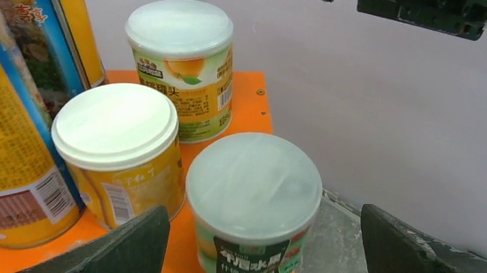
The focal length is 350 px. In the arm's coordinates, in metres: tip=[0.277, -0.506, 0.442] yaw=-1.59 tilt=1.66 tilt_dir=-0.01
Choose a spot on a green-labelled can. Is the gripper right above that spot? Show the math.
Green-labelled can: pixel (253, 222)
Spot straight below the gripper: (261, 226)
Gap right in the image ≈ -0.004 m
Gap up in the image ≈ 0.001 m
Image right, in the arm's axes = (cos(yaw), sin(yaw)) = (cos(-1.59), sin(-1.59)) = (-0.019, -1.000)
Image up, in the arm's axes = (-sin(yaw), cos(yaw)) = (1.000, -0.019)
Move = gap right * image right + gap up * image up = -0.004 * (-0.019, -1.000) + 0.001 * (1.000, -0.019) = (0.001, 0.004) m
New position = tip + move = (0.277, -0.506) + (0.001, 0.004) = (0.278, -0.502) m
Length of the move = sqrt(0.001^2 + 0.004^2) = 0.004 m
Lined up (within 0.02 m)? 0.004 < 0.02, so yes
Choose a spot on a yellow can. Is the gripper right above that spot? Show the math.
Yellow can: pixel (121, 168)
Spot straight below the gripper: (261, 226)
Gap right in the image ≈ -0.072 m
Gap up in the image ≈ 0.033 m
Image right, in the arm's axes = (cos(yaw), sin(yaw)) = (cos(-1.59), sin(-1.59)) = (-0.019, -1.000)
Image up, in the arm's axes = (-sin(yaw), cos(yaw)) = (1.000, -0.019)
Move = gap right * image right + gap up * image up = -0.072 * (-0.019, -1.000) + 0.033 * (1.000, -0.019) = (0.034, 0.071) m
New position = tip + move = (0.277, -0.506) + (0.034, 0.071) = (0.311, -0.435) m
Length of the move = sqrt(0.034^2 + 0.071^2) = 0.079 m
Lined up (within 0.02 m)? 0.079 >= 0.02, so no
